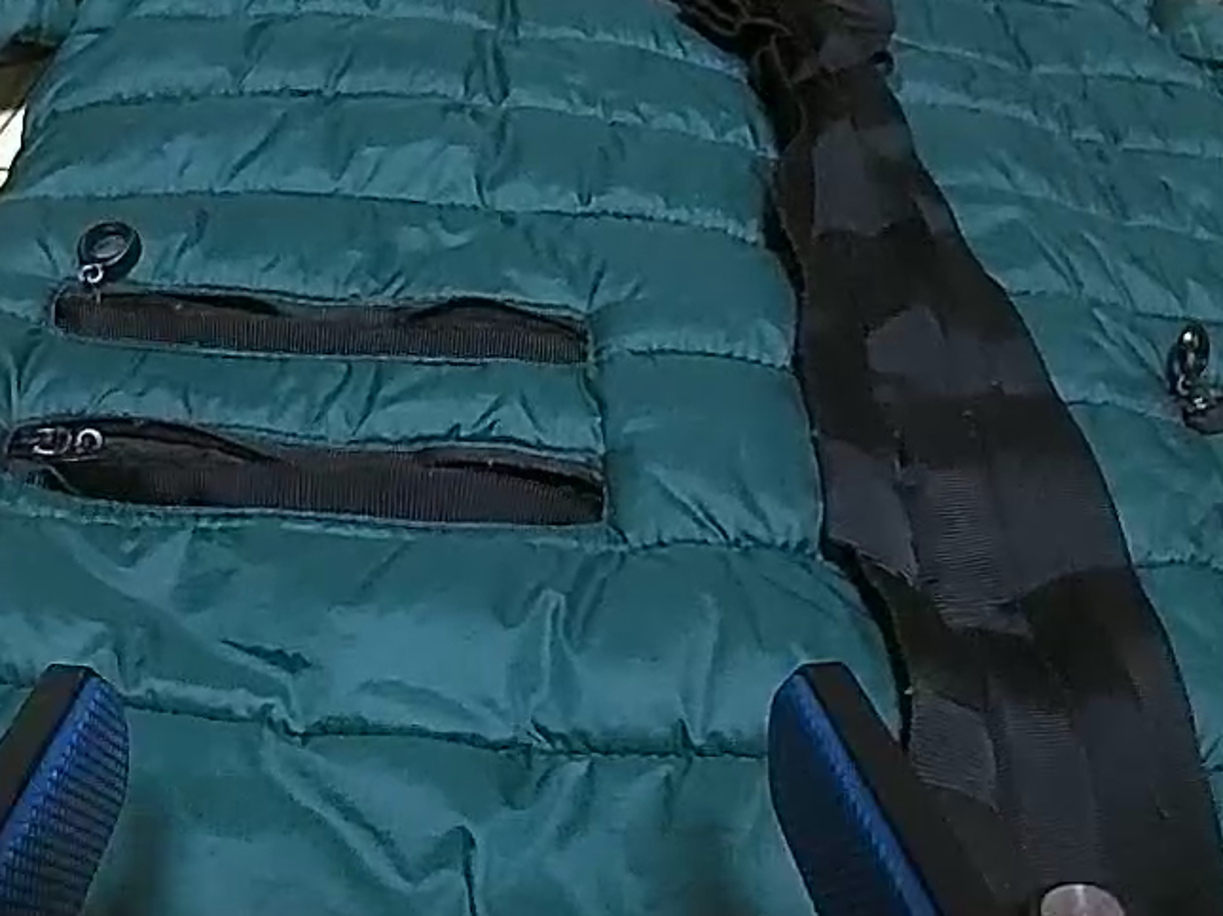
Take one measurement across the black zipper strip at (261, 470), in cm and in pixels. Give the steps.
True size ≈ 11.5 cm
Edge pixels: (0, 451), (603, 497)
Size in the image = sqrt((603 - 0)^2 + (497 - 451)^2) = 605 px
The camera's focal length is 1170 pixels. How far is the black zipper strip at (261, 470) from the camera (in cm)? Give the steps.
Distance = focal length * true size / size in the image = 1170 * 11.5 / 605 = 22.2 cm
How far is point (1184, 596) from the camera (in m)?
0.20
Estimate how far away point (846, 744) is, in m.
0.10
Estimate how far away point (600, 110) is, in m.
0.32
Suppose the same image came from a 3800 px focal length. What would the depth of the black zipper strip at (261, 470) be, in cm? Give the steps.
Distance = focal length * true size / size in the image = 3800 * 11.5 / 605 = 72.2 cm
